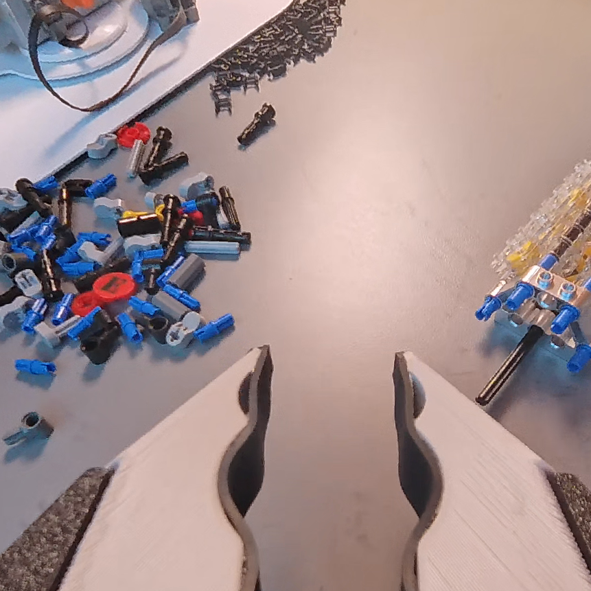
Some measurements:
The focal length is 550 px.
<question>Which is more close to camera, pixel x=331, y=410 or pixel x=54, y=149?</question>
<answer>pixel x=331, y=410</answer>
<question>Which is more close to camera, pixel x=154, y=237 or pixel x=182, y=529?</question>
<answer>pixel x=182, y=529</answer>
<question>Which is more close to camera, pixel x=556, y=114 or pixel x=41, y=99?</question>
<answer>pixel x=556, y=114</answer>
<question>I want to know how far pixel x=416, y=185 is from the camera. Measure in meters. Round it. Digits only.</question>
<answer>0.26</answer>
